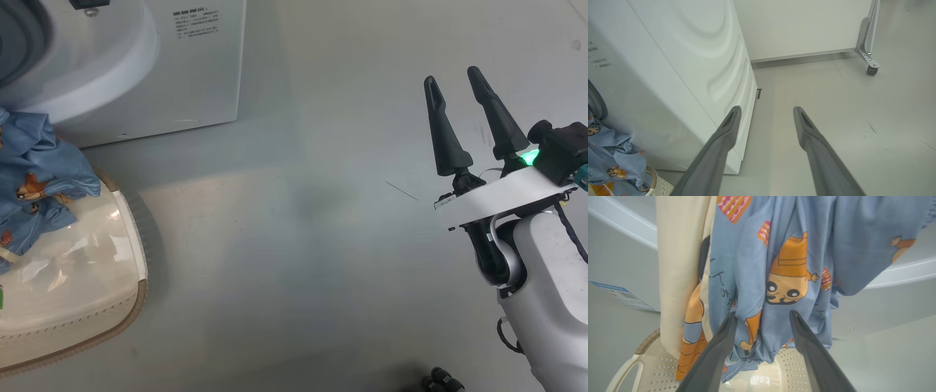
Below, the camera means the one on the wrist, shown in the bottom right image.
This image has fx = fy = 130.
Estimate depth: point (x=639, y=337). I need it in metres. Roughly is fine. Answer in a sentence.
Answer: Measured from the camera, point (x=639, y=337) is 0.28 metres away.
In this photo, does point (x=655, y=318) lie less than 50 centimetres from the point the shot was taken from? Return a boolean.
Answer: true
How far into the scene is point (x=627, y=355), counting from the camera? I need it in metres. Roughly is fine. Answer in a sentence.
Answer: The camera sees point (x=627, y=355) at a depth of 0.26 metres.
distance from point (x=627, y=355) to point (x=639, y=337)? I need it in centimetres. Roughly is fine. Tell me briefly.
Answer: Straight-line distance, point (x=627, y=355) to point (x=639, y=337): 4 centimetres.
